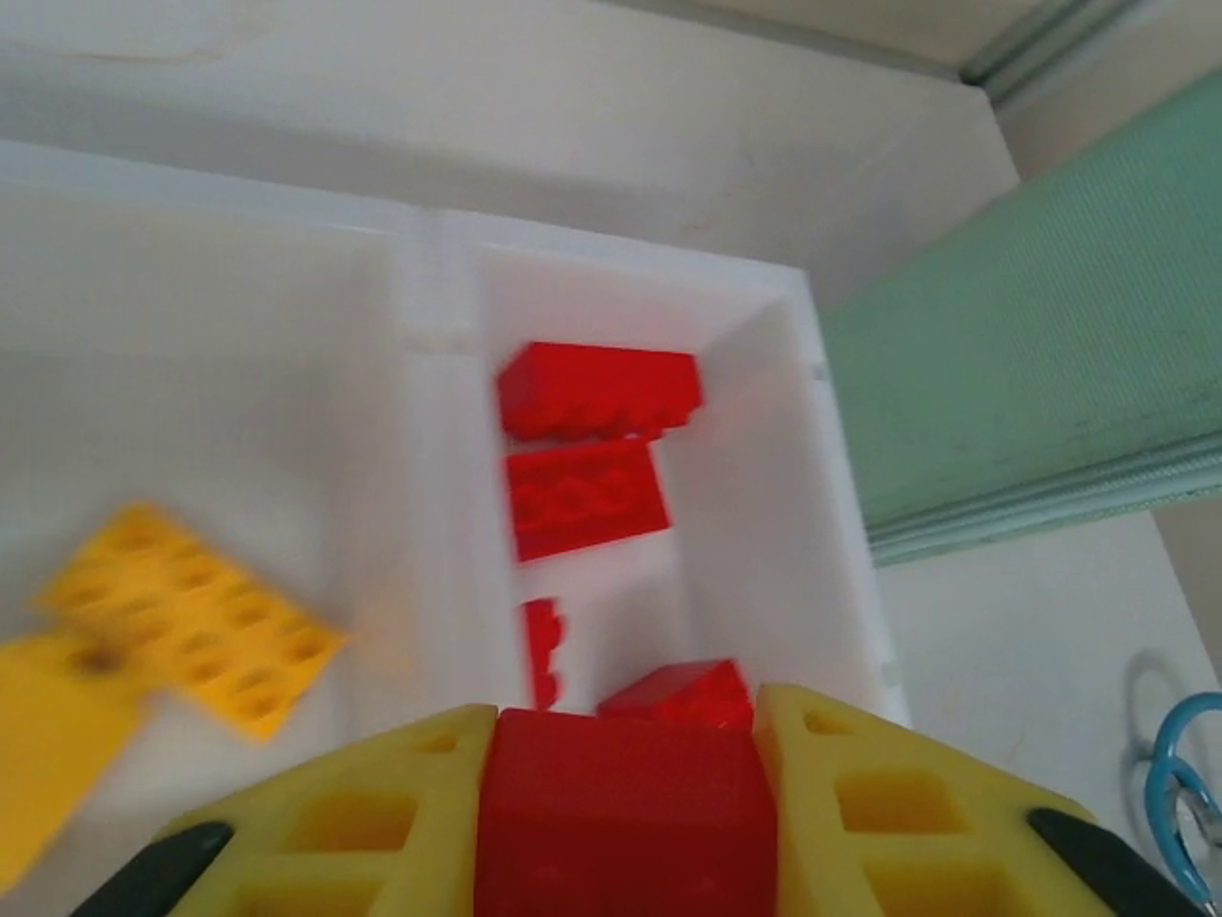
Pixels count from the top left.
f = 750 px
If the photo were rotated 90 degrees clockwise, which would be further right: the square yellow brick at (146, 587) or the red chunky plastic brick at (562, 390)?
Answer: the red chunky plastic brick
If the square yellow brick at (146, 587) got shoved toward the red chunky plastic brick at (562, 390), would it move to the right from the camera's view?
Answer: yes
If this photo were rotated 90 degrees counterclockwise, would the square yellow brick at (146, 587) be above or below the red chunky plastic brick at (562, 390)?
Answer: below
